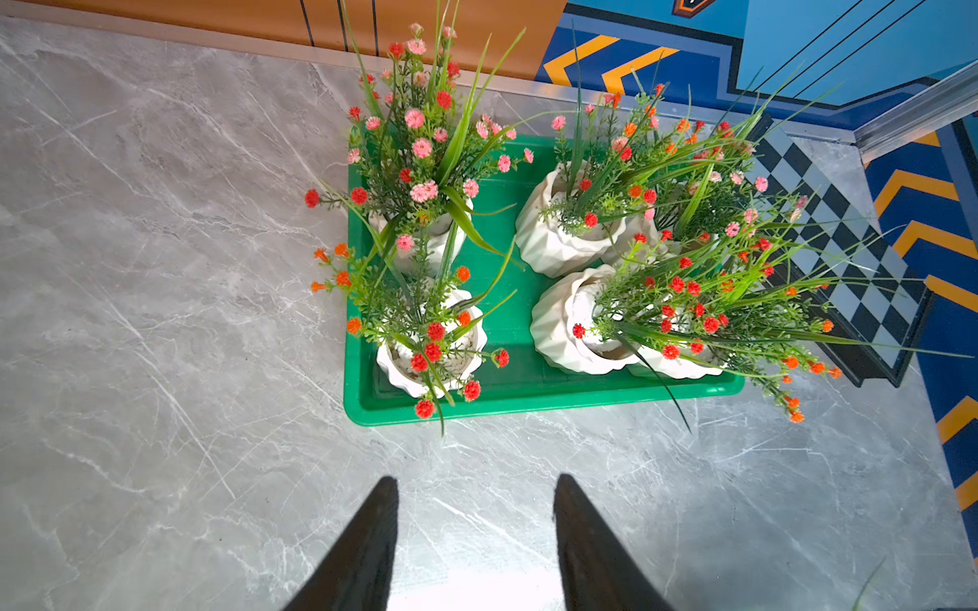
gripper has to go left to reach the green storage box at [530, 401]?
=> no
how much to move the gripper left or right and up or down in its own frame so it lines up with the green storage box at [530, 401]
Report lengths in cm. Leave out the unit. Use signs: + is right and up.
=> (4.2, -11.1)
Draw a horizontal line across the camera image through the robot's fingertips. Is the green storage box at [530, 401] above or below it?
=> above
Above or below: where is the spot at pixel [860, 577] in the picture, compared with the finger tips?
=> below
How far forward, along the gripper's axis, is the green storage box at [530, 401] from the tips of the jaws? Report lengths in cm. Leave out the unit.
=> 15.6
